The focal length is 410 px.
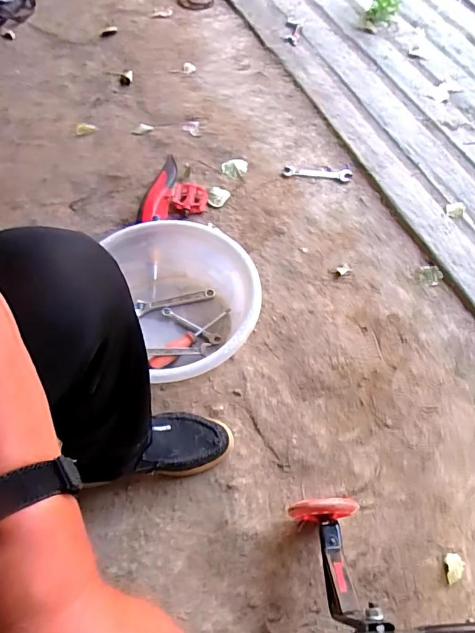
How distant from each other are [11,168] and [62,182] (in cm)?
12.7

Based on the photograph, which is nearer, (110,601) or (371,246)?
(110,601)

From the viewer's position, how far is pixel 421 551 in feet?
2.099

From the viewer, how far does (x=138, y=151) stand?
3.879 ft

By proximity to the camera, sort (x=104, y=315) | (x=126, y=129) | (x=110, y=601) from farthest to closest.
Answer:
(x=126, y=129), (x=104, y=315), (x=110, y=601)

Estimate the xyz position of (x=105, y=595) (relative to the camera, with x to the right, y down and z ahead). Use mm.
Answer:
(-76, 163, 236)

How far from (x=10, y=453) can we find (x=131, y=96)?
1.304 m

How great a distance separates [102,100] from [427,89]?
95.1 centimetres

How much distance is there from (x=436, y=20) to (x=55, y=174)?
1264mm

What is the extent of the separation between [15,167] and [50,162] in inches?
3.15

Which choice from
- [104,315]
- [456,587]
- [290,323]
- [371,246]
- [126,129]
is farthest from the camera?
[126,129]

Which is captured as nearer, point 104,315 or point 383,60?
point 104,315

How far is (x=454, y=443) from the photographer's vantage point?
0.722 metres

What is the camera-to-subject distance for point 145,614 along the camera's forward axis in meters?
0.244

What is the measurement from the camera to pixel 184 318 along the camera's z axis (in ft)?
2.857

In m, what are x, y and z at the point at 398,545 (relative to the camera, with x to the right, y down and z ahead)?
(0.271, 0.388, 0.648)

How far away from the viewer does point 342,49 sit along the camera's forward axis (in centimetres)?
129.0

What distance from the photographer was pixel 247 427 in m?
0.748

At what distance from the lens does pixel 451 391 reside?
0.773m

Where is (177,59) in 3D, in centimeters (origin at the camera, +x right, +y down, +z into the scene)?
(-18.6, -83.1, 143.2)

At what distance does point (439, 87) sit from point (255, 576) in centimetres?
134.3

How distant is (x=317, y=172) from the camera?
1082mm

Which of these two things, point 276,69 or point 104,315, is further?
point 276,69
